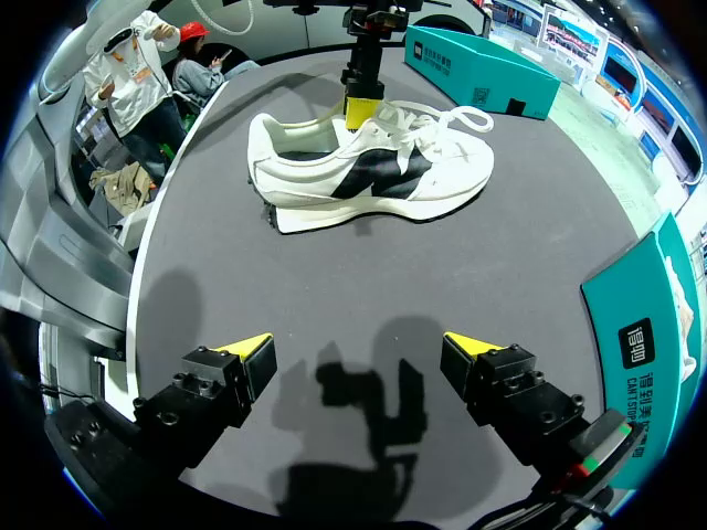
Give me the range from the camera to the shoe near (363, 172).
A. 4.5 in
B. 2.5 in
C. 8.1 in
C
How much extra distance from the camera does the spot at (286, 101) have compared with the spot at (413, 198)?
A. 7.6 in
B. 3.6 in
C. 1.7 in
A
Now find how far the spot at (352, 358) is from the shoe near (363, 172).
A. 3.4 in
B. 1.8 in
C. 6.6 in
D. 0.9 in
C
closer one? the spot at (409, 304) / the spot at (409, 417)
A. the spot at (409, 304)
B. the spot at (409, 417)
B
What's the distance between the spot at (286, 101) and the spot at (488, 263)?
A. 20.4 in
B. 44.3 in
A
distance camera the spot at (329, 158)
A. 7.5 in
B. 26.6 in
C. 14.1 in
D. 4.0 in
A
